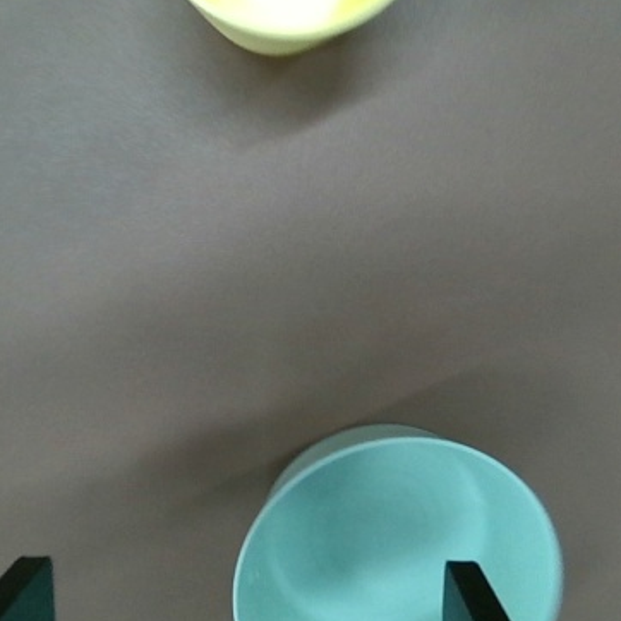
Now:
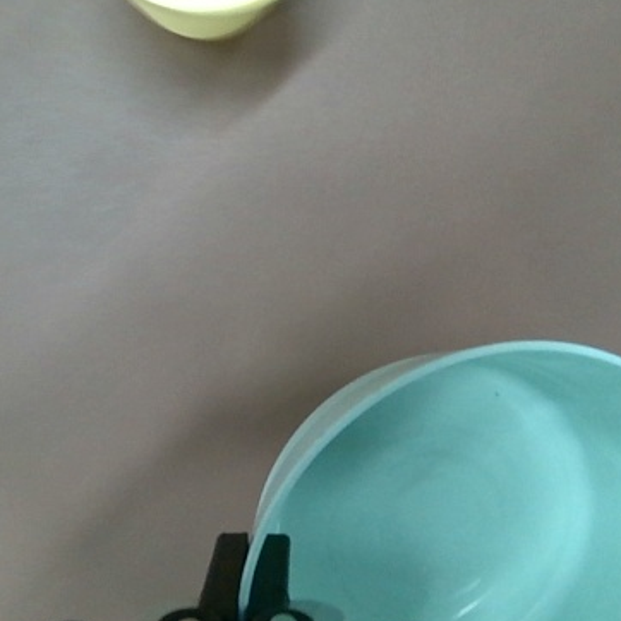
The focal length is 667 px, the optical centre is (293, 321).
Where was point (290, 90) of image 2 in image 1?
[327, 128]
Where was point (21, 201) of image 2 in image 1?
[20, 159]
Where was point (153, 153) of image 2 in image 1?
[169, 150]
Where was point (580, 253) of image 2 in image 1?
[572, 376]
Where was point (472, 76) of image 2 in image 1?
[515, 168]
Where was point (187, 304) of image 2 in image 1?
[159, 312]
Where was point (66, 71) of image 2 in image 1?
[104, 42]
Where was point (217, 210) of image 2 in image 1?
[216, 226]
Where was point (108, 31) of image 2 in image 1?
[159, 15]
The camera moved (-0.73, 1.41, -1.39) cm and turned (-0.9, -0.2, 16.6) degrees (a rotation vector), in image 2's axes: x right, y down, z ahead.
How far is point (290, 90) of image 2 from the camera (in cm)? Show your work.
In image 1: (327, 128)
Lens distortion: small
Without the rotation = (327, 128) rotated by (0.9, 0.2, -16.6) degrees = (271, 115)
Shift in y = 115 - 90 = 25 px
Pixels from centre = 115 - 321 = -206 px
Depth = (focal length · move down - pixels from centre · move ahead) / shift = (667 · 1.41 - (-206) · (-1.39)) / 25 = (940.47 - 286.34) / 25 = 654.13 / 25 = 26.2 cm
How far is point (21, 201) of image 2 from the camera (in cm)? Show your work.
In image 1: (20, 159)
Lens distortion: small
Without the rotation = (20, 159) rotated by (0.9, 0.2, -16.6) degrees = (-15, 233)
Shift in x = -15 - 21 = -36 px
Pixels from centre = -15 - 293 = -308 px
Depth = (focal length · move right - pixels from centre · move ahead) / shift = (667 · (-0.73) - (-308) · (-1.39)) / (-36) = (-486.91 - 428.12) / (-36) = -915.03 / (-36) = 25.4 cm
